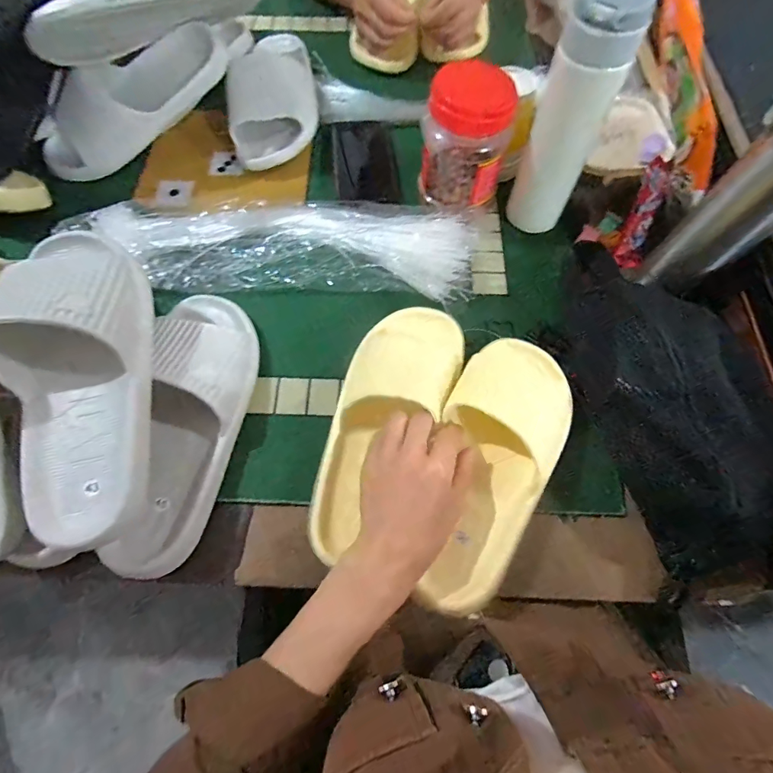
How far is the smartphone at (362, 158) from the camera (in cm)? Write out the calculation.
Edges: (366, 122), (366, 201)
Physical span across the line of sight ≈ 10.2 cm
Apparent span = 201 - 122 = 79 px
Focal length ≈ 430 px
Distance = focal length × physical span / apparent span = 430 × 10.2 / 79 = 55.5 cm
